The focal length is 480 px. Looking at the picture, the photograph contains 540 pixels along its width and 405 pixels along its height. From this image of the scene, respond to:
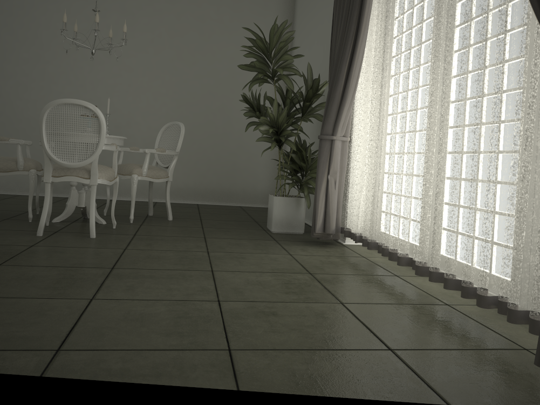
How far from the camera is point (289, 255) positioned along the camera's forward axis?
3.59m

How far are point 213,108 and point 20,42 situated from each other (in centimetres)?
279

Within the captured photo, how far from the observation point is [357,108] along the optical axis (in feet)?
12.9

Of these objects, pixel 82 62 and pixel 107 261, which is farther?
pixel 82 62

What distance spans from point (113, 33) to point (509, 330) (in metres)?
6.25

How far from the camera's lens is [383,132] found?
3.43 meters

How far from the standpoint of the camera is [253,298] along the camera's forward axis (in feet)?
7.99

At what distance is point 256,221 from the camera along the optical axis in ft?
17.8

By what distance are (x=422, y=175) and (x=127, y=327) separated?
1847 mm

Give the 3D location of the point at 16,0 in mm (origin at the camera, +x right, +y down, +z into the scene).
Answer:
(-3494, -2784, 6343)

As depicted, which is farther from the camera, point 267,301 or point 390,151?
point 390,151

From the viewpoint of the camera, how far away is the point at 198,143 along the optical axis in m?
6.96

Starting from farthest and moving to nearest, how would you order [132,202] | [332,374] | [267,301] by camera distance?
[132,202], [267,301], [332,374]

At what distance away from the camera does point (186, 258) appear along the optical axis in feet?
10.7

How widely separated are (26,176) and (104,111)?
138cm

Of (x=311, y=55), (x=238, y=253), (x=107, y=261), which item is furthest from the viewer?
(x=311, y=55)

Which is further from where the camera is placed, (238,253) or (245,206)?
(245,206)

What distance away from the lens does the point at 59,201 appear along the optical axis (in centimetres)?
606

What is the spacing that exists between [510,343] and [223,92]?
5636 mm

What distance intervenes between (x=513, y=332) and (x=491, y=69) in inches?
47.6

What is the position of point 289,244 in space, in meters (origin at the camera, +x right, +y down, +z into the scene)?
(0.17, 0.35, 4.11)

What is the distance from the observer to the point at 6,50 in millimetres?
6388

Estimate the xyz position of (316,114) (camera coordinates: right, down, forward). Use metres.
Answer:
(0.44, -0.82, 4.38)
